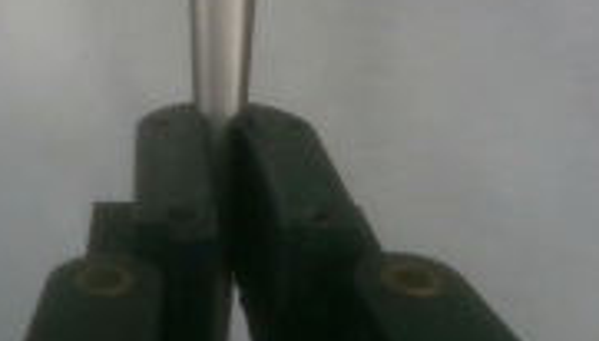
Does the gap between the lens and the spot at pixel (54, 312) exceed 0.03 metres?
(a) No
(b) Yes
(b) Yes
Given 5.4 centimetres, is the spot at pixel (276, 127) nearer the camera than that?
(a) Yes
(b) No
(b) No
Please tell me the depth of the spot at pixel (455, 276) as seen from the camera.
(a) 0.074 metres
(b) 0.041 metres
(a) 0.074 metres
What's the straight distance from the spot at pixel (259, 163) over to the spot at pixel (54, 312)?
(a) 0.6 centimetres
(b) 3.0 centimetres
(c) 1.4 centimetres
(b) 3.0 centimetres
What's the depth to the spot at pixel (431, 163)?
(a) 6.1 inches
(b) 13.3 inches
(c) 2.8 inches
(a) 6.1 inches
